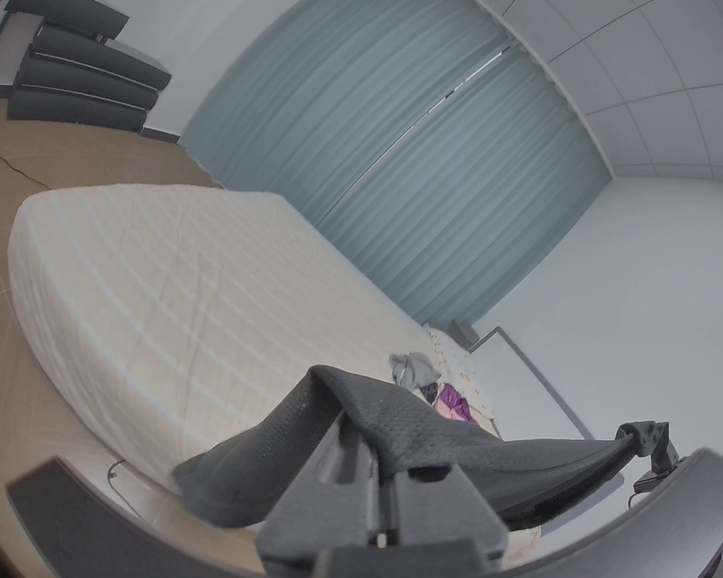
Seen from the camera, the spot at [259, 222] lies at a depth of 100.1 cm.
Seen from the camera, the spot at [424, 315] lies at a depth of 211.5 cm.
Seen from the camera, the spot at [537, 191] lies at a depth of 161.9 cm.
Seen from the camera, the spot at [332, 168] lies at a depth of 171.0 cm.
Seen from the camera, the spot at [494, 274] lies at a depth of 192.8 cm.
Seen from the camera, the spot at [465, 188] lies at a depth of 168.5 cm.
